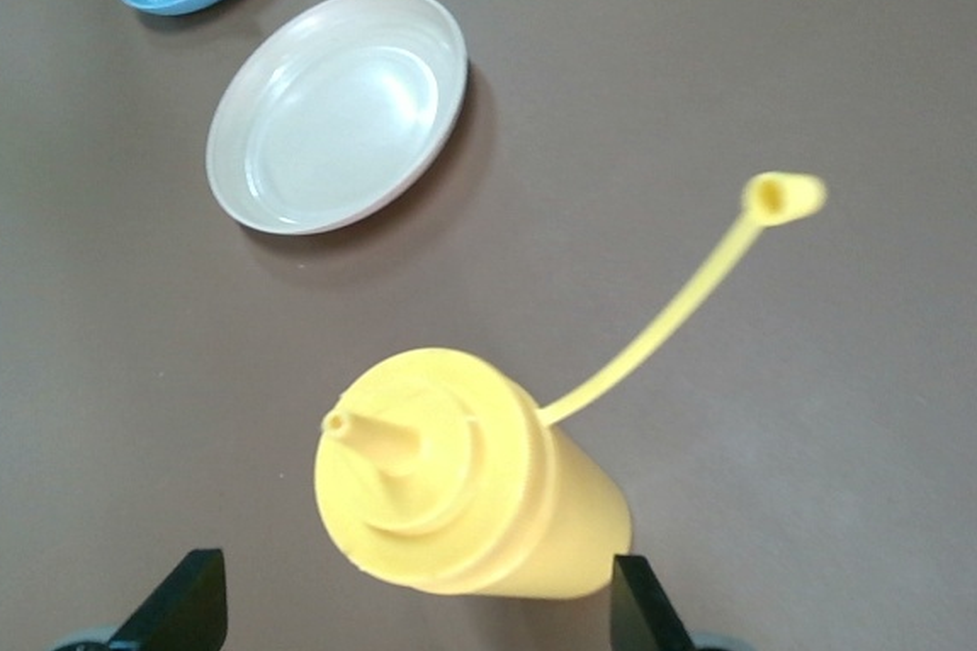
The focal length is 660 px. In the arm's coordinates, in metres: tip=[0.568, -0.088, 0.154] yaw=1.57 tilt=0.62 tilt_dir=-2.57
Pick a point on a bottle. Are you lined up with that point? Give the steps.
Bottle: at (464, 475)
Where the gripper would land if lowered straight down: (424, 570)
Error right in the image: about 0.017 m
Error up in the image: about 0.020 m
Image right, in the arm's axes = (cos(yaw), sin(yaw)) = (cos(1.57), sin(1.57)) = (0.001, 1.000)
Image up, in the arm's axes = (-sin(yaw), cos(yaw)) = (-1.000, 0.001)
Move = error right * image right + error up * image up = 0.017 * (0.001, 1.000) + 0.020 * (-1.000, 0.001) = (-0.020, 0.017) m
Target = tip + move = (0.568, -0.088) + (-0.020, 0.017) = (0.548, -0.071) m
Length of the move = sqrt((-0.020)^2 + 0.017^2) = 0.026 m
Lined up (within 0.02 m)? 0.026 >= 0.02, so no
